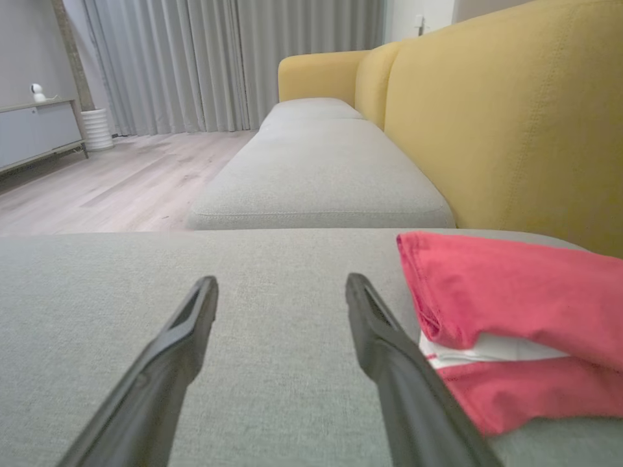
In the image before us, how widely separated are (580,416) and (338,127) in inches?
47.19

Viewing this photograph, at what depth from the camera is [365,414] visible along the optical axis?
0.661ft

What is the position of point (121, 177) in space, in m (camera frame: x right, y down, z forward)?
(-1.309, -0.392, 2.107)

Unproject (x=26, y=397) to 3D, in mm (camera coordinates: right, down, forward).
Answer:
(-209, 120, 200)

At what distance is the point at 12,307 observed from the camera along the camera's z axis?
286 millimetres

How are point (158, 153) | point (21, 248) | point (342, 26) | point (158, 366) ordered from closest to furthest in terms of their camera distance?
point (158, 366)
point (21, 248)
point (158, 153)
point (342, 26)

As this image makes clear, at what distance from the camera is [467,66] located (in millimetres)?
707

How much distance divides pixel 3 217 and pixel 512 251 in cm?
220.0

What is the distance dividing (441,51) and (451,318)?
871mm

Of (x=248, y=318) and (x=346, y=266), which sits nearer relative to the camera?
(x=248, y=318)

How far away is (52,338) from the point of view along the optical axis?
0.249 meters

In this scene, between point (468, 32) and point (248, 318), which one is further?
point (468, 32)

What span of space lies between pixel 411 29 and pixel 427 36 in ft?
4.469

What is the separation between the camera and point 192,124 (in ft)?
12.039

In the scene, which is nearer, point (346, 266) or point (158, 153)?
point (346, 266)

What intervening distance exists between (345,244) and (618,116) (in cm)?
43.8

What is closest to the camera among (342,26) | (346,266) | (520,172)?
(346,266)

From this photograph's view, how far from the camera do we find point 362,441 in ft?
0.614

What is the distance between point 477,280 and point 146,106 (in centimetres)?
417.0

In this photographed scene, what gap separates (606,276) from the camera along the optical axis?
0.266 meters

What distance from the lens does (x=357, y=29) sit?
329.1cm

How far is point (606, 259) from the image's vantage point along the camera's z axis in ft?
0.987

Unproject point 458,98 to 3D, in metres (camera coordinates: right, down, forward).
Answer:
(0.313, -0.288, 0.739)
